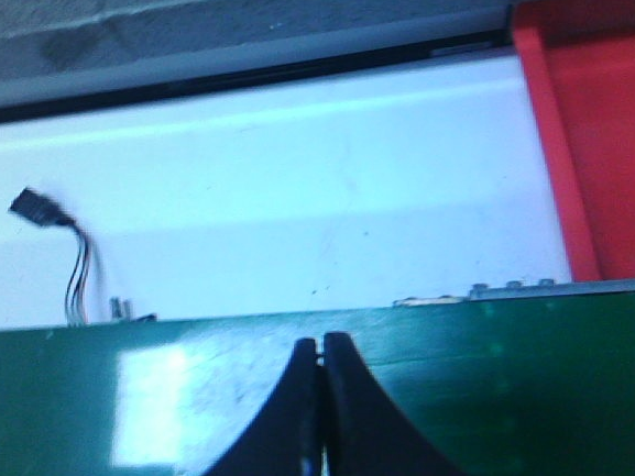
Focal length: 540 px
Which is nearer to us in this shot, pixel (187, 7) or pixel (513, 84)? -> pixel (187, 7)
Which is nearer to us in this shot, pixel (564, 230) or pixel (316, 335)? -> pixel (316, 335)
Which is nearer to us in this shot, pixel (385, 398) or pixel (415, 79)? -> pixel (385, 398)
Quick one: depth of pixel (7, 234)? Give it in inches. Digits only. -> 14.6
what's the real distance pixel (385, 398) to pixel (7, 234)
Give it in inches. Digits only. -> 14.2
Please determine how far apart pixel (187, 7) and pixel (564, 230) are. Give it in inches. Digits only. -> 9.0
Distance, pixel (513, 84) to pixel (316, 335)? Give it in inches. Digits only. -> 8.3
